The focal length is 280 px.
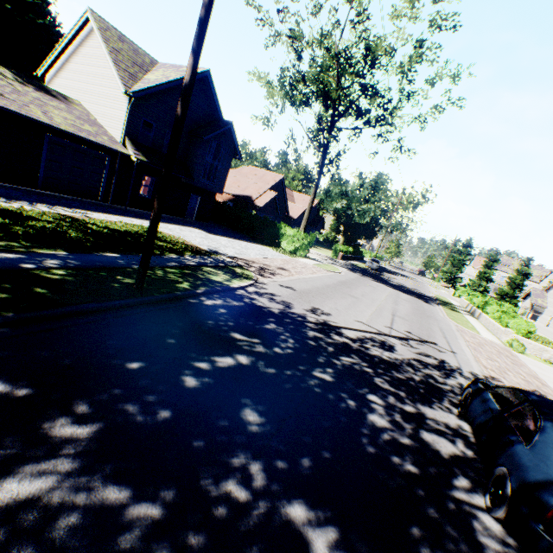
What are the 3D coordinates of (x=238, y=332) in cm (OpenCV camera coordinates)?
(-98, 142, 705)

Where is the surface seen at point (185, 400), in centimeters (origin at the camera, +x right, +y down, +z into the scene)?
(-140, 191, 425)

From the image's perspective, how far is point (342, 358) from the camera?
303 inches

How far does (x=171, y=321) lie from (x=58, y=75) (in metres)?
25.2

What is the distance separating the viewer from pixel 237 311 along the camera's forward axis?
8359 mm

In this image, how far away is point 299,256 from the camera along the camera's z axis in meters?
26.4

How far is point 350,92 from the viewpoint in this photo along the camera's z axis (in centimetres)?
2184

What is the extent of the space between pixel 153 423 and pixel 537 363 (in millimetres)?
21442

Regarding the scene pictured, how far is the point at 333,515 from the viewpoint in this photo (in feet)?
10.9

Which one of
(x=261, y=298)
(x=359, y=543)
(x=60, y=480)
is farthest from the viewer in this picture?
(x=261, y=298)

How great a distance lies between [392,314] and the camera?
50.7 ft

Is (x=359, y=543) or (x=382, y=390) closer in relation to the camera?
(x=359, y=543)

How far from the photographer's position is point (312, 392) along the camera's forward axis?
18.4 ft

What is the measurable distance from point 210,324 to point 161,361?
81.8 inches

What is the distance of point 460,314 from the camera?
1011 inches

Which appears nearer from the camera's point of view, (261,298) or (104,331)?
(104,331)

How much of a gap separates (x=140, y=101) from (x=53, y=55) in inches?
349

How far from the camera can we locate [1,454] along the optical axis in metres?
2.75

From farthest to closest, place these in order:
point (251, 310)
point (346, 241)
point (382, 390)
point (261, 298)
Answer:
point (346, 241), point (261, 298), point (251, 310), point (382, 390)

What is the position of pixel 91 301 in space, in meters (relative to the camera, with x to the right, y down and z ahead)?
(-3.92, 0.54, 5.85)

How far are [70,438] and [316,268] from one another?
20380 mm

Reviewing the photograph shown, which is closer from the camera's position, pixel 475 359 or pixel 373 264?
pixel 475 359

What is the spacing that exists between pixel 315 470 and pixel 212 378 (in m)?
2.21
